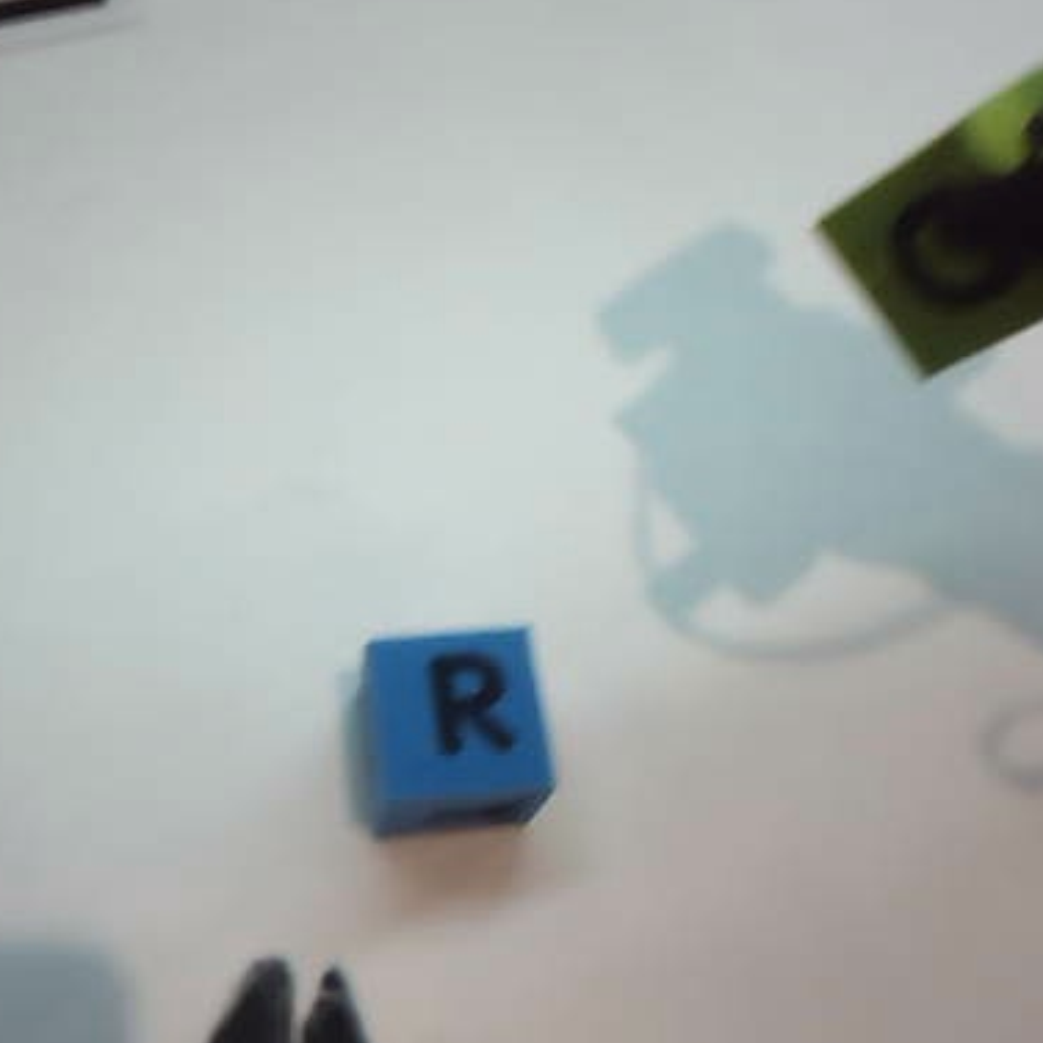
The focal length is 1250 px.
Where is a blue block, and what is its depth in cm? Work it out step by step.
Location: (452, 712)
Edge pixels: (365, 738), (544, 723)
Size in the image = √((544 - 365)² + (738 - 723)²) = 180 px
True size ≈ 5.3 cm
Distance = focal length × true size / size in the image = 1250 × 5.3 / 180 = 36.8 cm
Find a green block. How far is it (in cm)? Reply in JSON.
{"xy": [989, 145], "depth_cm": 29.8}
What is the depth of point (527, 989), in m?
0.382
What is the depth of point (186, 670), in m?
0.416
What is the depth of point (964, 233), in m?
0.303
